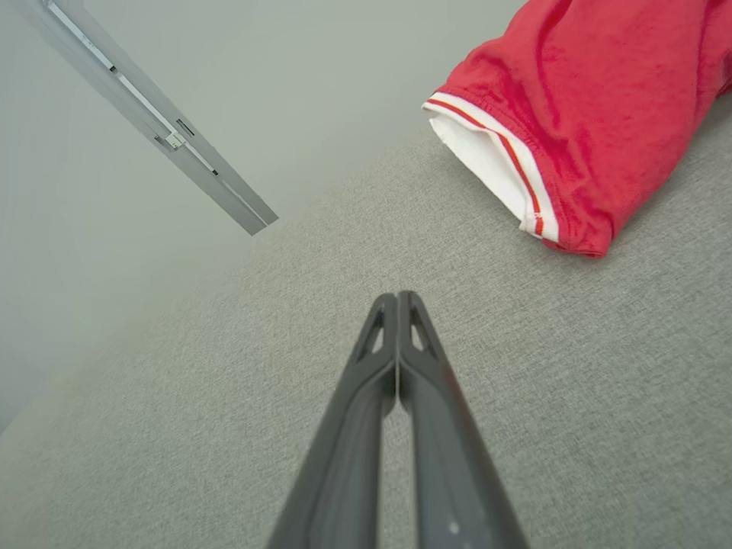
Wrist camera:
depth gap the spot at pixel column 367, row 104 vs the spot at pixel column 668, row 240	0.563 meters
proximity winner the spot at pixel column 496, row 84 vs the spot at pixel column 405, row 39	the spot at pixel column 496, row 84
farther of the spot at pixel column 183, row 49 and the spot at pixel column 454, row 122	the spot at pixel column 183, row 49
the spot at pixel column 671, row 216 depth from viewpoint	0.174 meters
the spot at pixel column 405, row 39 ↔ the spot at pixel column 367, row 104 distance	0.130 meters
